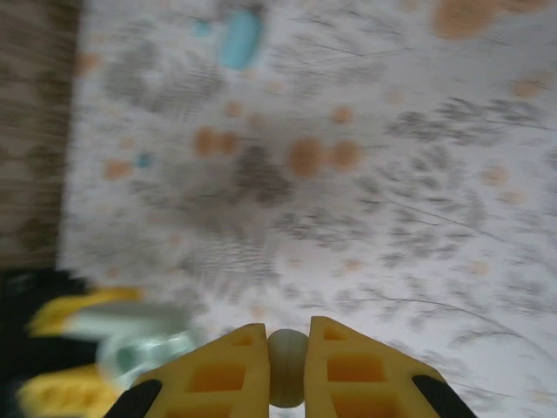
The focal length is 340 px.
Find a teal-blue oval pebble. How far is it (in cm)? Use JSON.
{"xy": [241, 39], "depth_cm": 35.5}
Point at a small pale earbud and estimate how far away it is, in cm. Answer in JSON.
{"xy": [287, 368], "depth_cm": 8.1}
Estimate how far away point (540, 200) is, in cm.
22.6
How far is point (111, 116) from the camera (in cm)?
54.5
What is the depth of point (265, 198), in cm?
35.9
